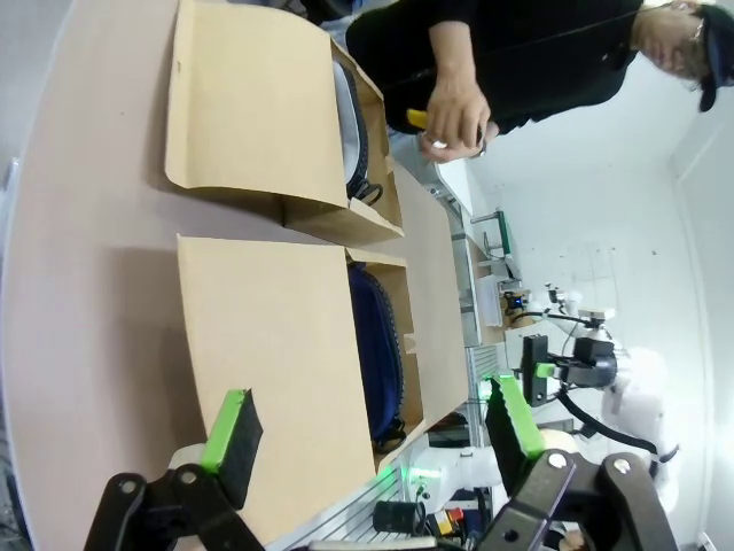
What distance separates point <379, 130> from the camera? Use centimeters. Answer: 62.6 cm.
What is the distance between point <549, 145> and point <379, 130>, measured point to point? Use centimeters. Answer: 310.5 cm.
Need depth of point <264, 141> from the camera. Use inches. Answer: 14.4 in.
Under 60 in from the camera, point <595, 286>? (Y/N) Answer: N.
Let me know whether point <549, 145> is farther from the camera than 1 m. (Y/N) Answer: Y.
